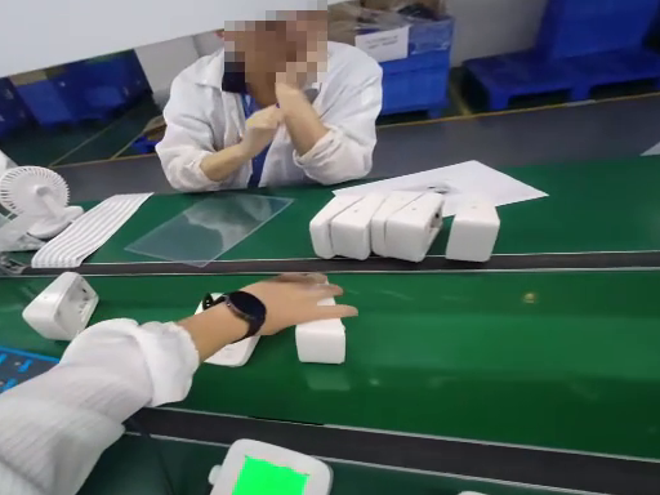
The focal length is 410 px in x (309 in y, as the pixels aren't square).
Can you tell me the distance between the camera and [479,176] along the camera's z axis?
0.901 m

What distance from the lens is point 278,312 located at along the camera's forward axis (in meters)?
0.444

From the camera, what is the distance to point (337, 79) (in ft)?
2.982

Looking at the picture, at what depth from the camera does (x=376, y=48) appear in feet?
9.637

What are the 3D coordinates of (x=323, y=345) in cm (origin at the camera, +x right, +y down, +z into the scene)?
(-0.7, 14.7, 46.5)

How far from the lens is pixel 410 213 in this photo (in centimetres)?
63.9

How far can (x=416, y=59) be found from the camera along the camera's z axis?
300.8 centimetres

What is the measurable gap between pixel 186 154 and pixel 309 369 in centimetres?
69.0

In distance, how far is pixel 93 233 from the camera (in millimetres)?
826

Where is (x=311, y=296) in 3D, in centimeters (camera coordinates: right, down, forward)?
(-2.0, 7.4, 46.3)

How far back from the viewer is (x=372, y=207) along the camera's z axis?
66.6cm

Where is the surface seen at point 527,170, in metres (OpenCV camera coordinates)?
(0.399, -0.208, 1.025)

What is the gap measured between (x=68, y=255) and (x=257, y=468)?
661 mm

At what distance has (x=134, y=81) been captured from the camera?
227.35 inches

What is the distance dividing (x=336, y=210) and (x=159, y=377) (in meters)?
0.463
